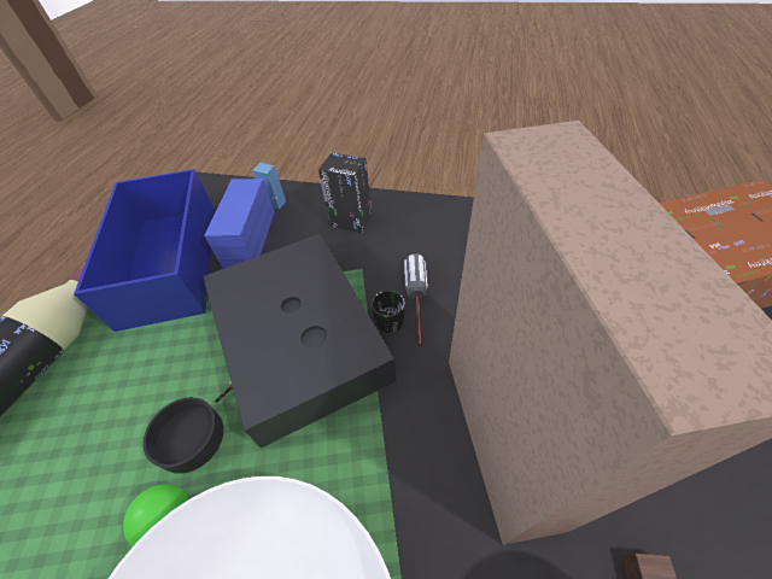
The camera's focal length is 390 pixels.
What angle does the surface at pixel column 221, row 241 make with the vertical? 1°
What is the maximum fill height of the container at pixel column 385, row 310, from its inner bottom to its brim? 0.024 m
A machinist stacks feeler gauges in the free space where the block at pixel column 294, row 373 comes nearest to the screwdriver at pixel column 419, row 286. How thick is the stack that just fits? 0.033 m
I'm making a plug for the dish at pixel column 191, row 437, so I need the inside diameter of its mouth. 0.051 m
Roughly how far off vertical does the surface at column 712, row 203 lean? 90°
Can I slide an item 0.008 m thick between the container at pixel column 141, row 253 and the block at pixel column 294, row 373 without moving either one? Yep
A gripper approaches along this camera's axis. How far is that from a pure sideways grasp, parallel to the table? 51°
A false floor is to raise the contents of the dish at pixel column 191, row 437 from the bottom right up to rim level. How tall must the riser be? 0.015 m
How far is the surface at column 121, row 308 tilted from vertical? 0°
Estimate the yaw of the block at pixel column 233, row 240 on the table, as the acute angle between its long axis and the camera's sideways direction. 88°
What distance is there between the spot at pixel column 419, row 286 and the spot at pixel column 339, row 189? 0.141 m
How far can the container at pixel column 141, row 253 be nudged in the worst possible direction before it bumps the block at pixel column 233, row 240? 0.015 m
